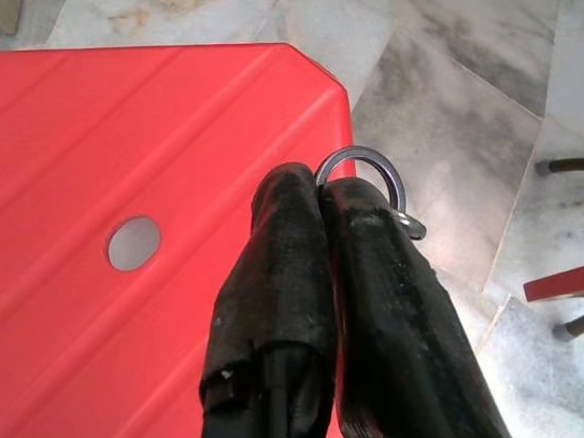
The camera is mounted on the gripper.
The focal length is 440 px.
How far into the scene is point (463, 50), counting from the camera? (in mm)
798 mm

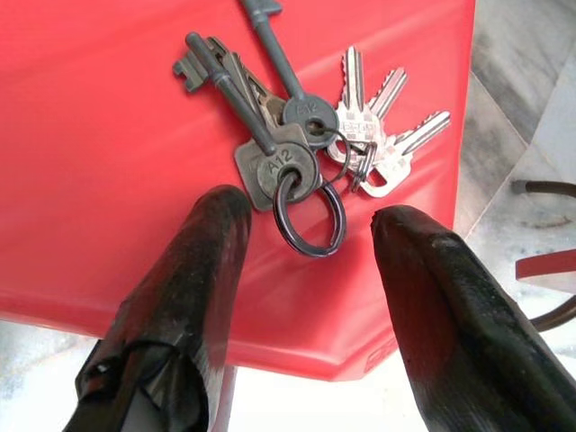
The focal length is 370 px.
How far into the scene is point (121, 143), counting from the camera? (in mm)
104 mm

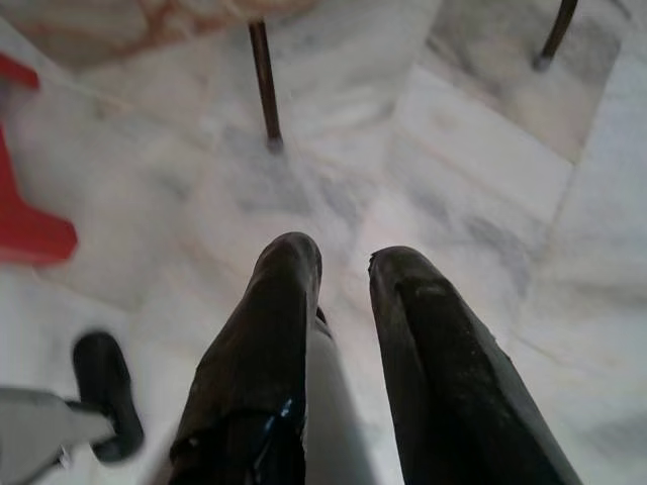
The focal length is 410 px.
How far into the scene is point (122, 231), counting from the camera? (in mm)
652 mm

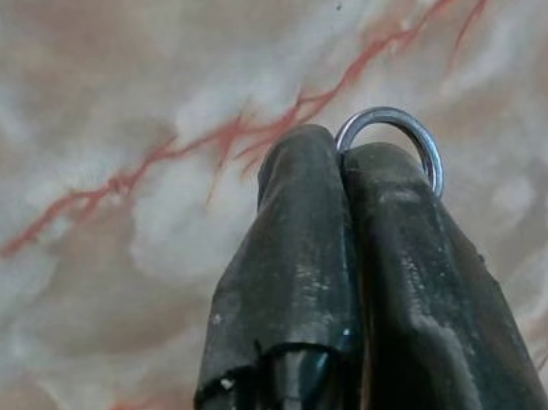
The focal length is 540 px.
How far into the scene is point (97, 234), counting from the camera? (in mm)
210 mm

